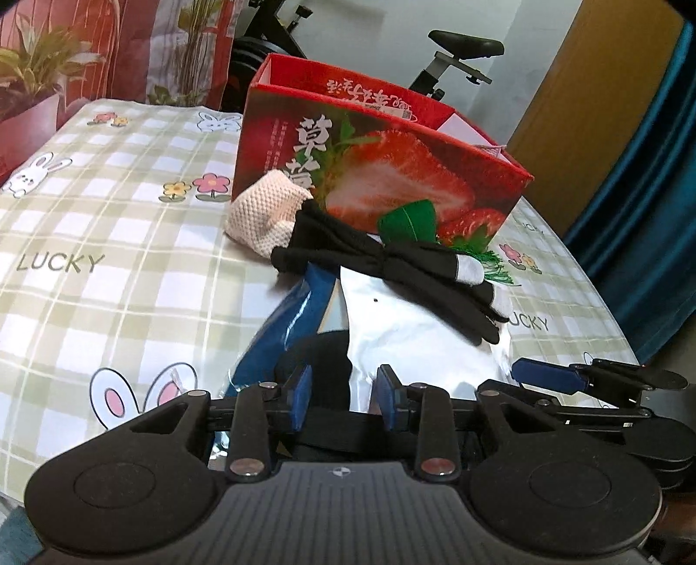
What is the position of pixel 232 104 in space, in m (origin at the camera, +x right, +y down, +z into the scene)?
(-0.397, -0.683, 0.970)

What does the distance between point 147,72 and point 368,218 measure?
64.2 centimetres

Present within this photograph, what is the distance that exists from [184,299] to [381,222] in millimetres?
187

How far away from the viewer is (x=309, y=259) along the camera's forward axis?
223 millimetres

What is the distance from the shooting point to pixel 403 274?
0.725 ft

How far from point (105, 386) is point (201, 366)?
0.225 ft

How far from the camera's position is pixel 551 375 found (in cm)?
19.8

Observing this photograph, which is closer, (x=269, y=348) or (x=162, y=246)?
(x=269, y=348)

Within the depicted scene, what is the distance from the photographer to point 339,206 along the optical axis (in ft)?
1.02

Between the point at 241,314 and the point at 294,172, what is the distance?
137 millimetres

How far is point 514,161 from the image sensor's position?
33.0cm

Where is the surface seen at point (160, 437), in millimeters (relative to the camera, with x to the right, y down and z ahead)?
(-43, 34, 63)

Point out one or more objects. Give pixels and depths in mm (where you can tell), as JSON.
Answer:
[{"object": "flat silver pouch", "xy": [413, 330], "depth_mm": 204}, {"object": "peach mesh cloth", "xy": [266, 213]}, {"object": "red strawberry box", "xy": [392, 161], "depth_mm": 277}, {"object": "green sachet", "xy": [409, 222], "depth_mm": 286}]

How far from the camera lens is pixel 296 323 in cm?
19.7

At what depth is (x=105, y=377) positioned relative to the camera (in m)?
0.16

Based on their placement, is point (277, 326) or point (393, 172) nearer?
point (277, 326)

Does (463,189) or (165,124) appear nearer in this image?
(463,189)

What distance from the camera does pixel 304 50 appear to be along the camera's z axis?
1038 millimetres
